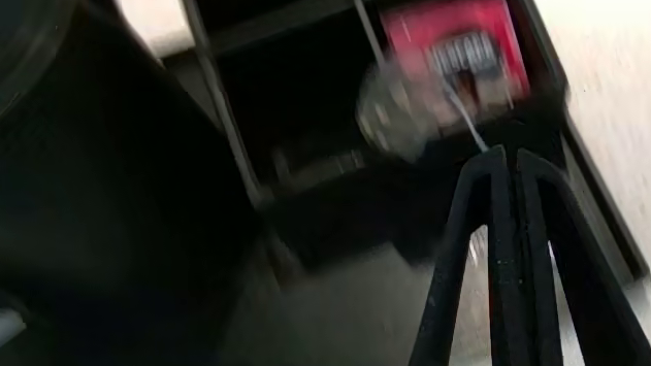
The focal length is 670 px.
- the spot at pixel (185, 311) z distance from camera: 37.1 centimetres
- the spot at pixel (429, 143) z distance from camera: 29.7 centimetres
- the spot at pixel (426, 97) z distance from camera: 31.0 centimetres
